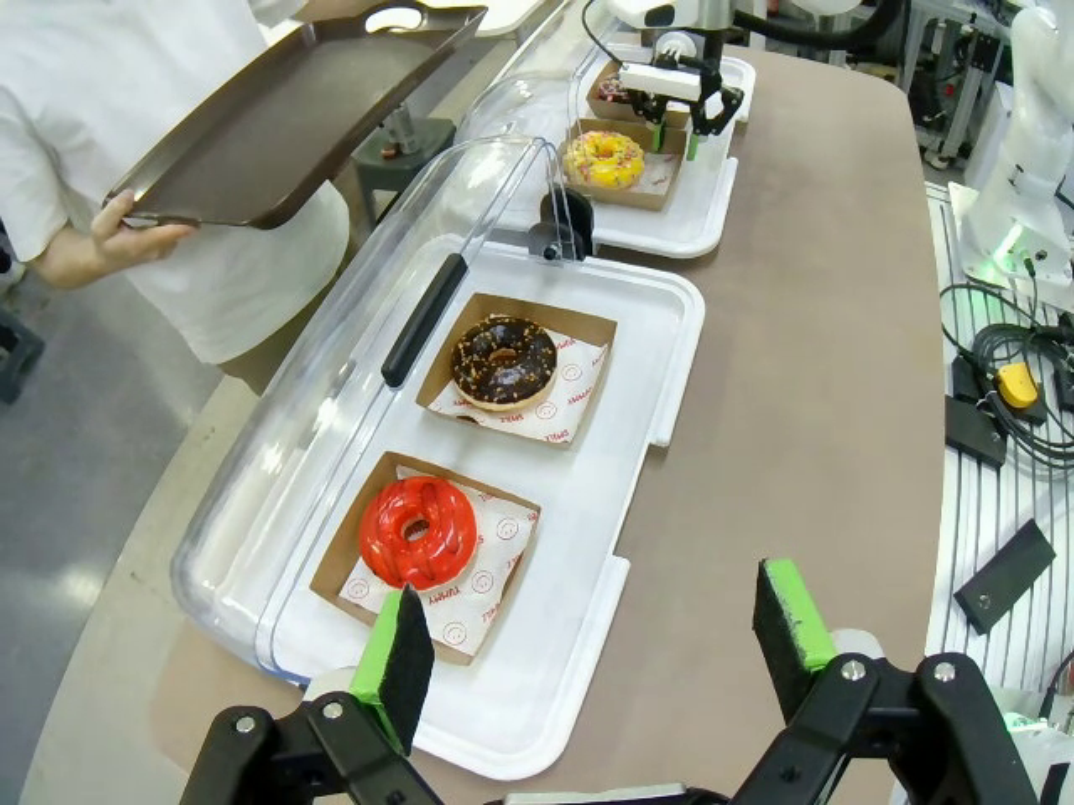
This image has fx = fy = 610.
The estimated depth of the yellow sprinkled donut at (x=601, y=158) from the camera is 66 cm.
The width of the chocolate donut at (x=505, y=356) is 9 cm.
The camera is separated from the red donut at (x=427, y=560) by 43 cm.
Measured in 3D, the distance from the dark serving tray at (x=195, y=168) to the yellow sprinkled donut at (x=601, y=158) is 44 cm.
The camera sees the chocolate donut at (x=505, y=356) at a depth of 53 cm.
